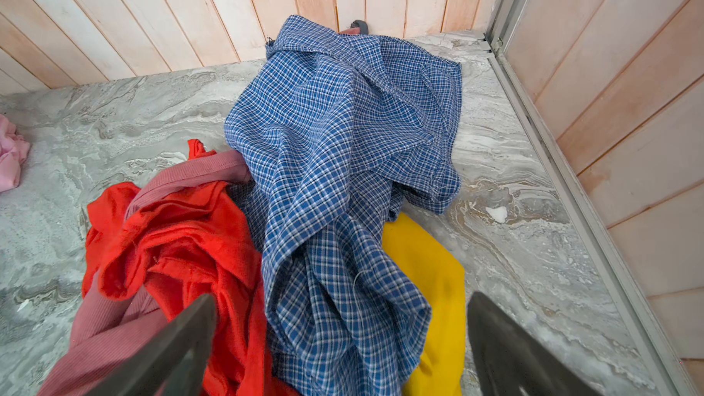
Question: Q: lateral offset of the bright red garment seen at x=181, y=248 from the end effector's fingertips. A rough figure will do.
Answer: 0.11 m left, approximately.

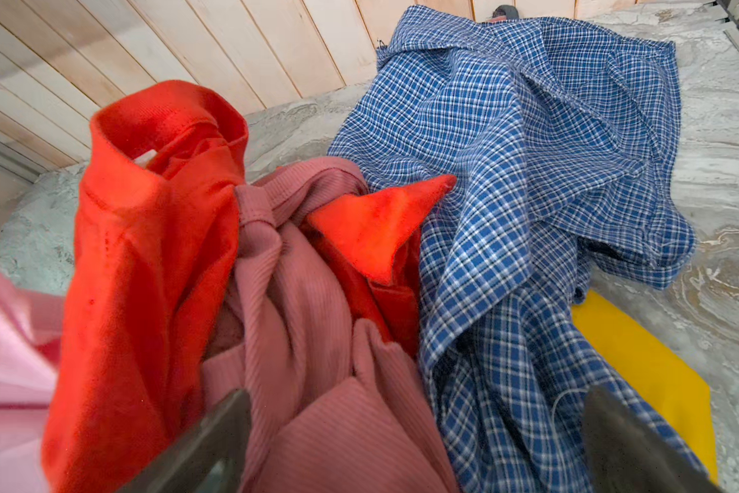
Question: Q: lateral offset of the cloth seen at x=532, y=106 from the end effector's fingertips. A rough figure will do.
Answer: 0.08 m right, approximately.

